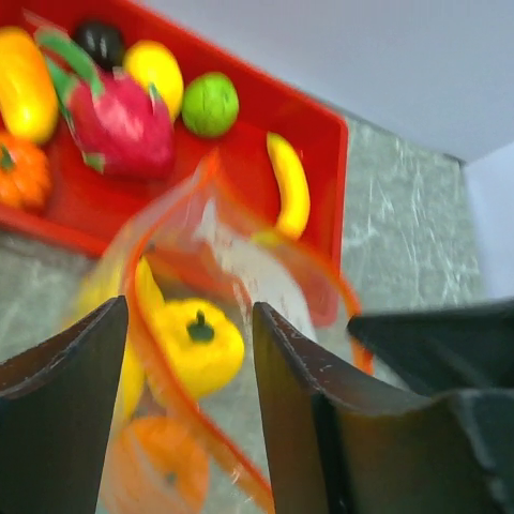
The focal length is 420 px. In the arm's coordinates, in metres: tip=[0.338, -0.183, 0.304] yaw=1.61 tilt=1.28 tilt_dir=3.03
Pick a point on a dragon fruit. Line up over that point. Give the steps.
Dragon fruit: pixel (118, 122)
Spot straight below the gripper: (59, 374)
Error right in the image ≈ 0.011 m
Error up in the image ≈ 0.224 m
Image right, in the arm's axes = (cos(yaw), sin(yaw)) = (cos(1.61), sin(1.61)) = (-0.039, 0.999)
Image up, in the arm's axes = (-sin(yaw), cos(yaw)) = (-0.999, -0.039)
Move = error right · image right + error up · image up = 0.011 · (-0.039, 0.999) + 0.224 · (-0.999, -0.039) = (-0.224, 0.002) m
New position = tip + move = (0.338, -0.183) + (-0.224, 0.002) = (0.114, -0.181) m
Distance to move = √((-0.224)² + 0.002²) = 0.224 m
Lined up already (within 0.02 m)? 0.224 ≥ 0.02, so no
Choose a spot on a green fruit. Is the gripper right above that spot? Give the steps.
Green fruit: pixel (211, 99)
Spot straight below the gripper: (59, 374)
Error right in the image ≈ 0.117 m
Error up in the image ≈ 0.308 m
Image right, in the arm's axes = (cos(yaw), sin(yaw)) = (cos(1.61), sin(1.61)) = (-0.039, 0.999)
Image up, in the arm's axes = (-sin(yaw), cos(yaw)) = (-0.999, -0.039)
Move = error right · image right + error up · image up = 0.117 · (-0.039, 0.999) + 0.308 · (-0.999, -0.039) = (-0.312, 0.105) m
New position = tip + move = (0.338, -0.183) + (-0.312, 0.105) = (0.026, -0.078) m
Distance to move = √((-0.312)² + 0.105²) = 0.329 m
Lined up (within 0.02 m)? 0.329 ≥ 0.02, so no
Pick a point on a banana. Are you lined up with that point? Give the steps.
Banana: pixel (291, 220)
Spot straight below the gripper: (59, 374)
Error right in the image ≈ 0.246 m
Error up in the image ≈ 0.196 m
Image right, in the arm's axes = (cos(yaw), sin(yaw)) = (cos(1.61), sin(1.61)) = (-0.039, 0.999)
Image up, in the arm's axes = (-sin(yaw), cos(yaw)) = (-0.999, -0.039)
Move = error right · image right + error up · image up = 0.246 · (-0.039, 0.999) + 0.196 · (-0.999, -0.039) = (-0.205, 0.238) m
New position = tip + move = (0.338, -0.183) + (-0.205, 0.238) = (0.133, 0.055) m
Distance to move = √((-0.205)² + 0.238²) = 0.314 m
Lined up (within 0.02 m)? 0.314 ≥ 0.02, so no
